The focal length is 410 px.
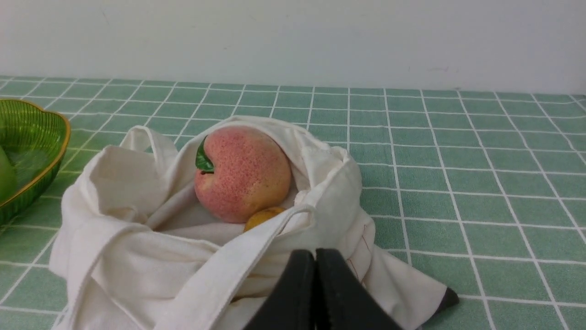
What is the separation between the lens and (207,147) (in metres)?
0.334

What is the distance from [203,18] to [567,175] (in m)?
0.461

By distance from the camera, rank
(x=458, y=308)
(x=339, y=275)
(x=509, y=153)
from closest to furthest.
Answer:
(x=339, y=275) < (x=458, y=308) < (x=509, y=153)

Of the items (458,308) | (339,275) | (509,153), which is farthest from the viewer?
(509,153)

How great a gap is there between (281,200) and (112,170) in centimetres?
13.3

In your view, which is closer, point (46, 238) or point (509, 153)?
point (46, 238)

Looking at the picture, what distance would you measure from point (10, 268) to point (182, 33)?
0.349 metres

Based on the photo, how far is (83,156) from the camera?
44.6cm

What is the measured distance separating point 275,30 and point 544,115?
1.207ft

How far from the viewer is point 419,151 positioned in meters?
0.467

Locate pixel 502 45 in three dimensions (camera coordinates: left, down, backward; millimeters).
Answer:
(-269, -159, -535)

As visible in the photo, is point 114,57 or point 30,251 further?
point 114,57

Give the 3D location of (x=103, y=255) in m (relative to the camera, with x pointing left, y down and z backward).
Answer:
(0.110, 0.050, -0.241)

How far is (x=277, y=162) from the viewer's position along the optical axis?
13.40 inches

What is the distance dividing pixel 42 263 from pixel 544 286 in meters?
0.389

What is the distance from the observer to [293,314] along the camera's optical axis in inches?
3.06

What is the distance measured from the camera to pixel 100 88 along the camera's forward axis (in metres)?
0.577

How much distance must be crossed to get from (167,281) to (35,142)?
11.60 inches

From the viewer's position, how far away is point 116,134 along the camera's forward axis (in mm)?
483

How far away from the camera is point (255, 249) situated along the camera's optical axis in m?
0.219

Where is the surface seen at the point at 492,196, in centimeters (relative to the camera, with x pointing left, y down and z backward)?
(-19.4, 2.7, -40.6)

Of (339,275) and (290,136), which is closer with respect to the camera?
(339,275)

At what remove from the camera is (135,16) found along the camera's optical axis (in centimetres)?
53.4
